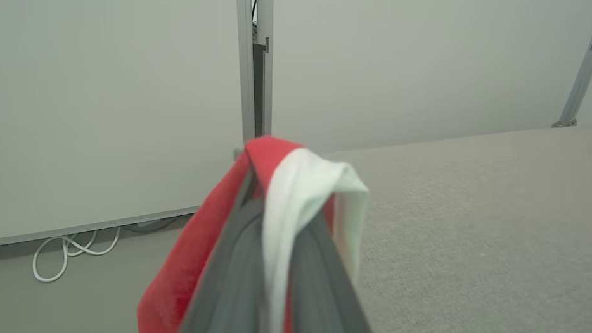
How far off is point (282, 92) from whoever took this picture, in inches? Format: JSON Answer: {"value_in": 29.0}
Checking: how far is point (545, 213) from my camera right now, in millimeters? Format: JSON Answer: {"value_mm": 360}
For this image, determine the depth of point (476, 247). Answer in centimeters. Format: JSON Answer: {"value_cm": 31.5}
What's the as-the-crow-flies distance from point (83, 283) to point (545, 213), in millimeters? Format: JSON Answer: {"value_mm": 858}
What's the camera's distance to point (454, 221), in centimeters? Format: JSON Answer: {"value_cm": 34.7}
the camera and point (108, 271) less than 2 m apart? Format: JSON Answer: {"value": true}
